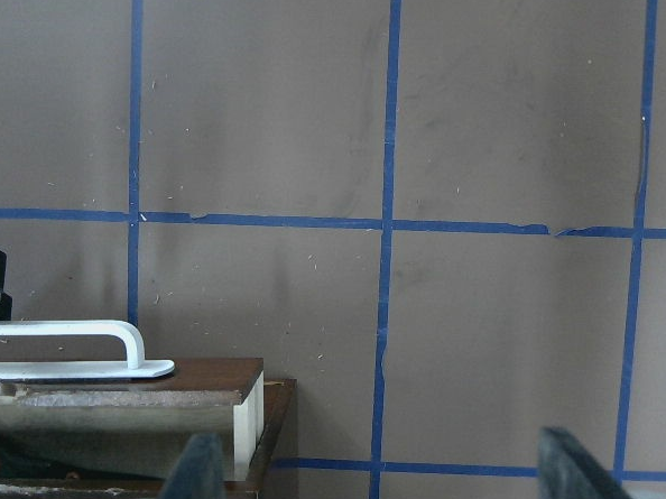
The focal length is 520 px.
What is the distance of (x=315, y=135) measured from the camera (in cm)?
49.4

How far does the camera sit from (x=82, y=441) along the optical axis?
1.139 ft

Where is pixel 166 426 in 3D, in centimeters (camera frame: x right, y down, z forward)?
(-11.0, 11.8, 34.5)

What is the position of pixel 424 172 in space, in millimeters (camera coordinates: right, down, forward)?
(86, -73, 493)

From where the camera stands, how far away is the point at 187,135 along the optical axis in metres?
0.497

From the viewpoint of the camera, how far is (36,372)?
36.7 cm

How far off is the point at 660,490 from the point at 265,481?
0.420 m

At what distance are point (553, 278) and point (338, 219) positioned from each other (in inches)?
8.42

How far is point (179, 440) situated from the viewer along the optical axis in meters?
0.346

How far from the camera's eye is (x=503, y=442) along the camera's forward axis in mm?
508

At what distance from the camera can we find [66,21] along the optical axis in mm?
492

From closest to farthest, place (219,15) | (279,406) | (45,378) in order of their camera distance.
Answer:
(45,378)
(279,406)
(219,15)

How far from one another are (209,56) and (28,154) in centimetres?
19.8

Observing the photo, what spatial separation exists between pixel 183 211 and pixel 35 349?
203 mm

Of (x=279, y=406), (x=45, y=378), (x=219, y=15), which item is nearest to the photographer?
(x=45, y=378)

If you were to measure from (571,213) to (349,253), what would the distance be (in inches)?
8.42

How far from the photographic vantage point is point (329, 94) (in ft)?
1.610

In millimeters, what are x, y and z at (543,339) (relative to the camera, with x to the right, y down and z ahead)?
(203, 87, 501)

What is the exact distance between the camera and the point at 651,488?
1.665 ft

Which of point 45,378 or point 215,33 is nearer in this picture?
point 45,378

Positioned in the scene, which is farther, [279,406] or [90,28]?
[90,28]

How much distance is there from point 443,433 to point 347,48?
0.381 metres

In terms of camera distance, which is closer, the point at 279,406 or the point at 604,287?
the point at 279,406
